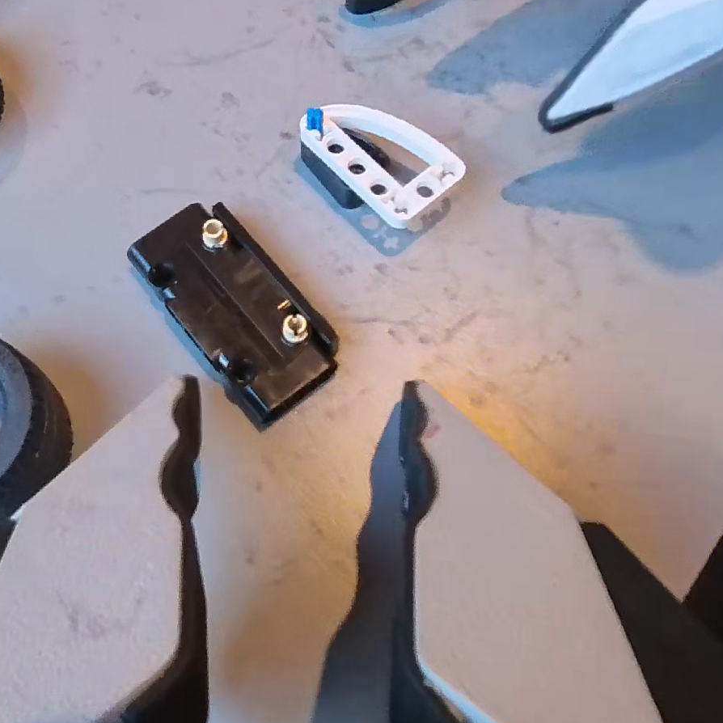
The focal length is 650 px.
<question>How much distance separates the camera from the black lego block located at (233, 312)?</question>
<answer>15.9 centimetres</answer>
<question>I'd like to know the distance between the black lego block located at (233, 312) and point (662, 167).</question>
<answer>12.1 centimetres</answer>
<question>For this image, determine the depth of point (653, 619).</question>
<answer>7.8 centimetres</answer>
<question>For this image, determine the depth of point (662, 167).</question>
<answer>19.0 centimetres</answer>
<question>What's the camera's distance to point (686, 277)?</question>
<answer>17.8 centimetres</answer>
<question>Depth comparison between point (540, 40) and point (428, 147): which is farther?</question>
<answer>point (540, 40)</answer>
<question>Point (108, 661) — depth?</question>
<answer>6.6 centimetres</answer>
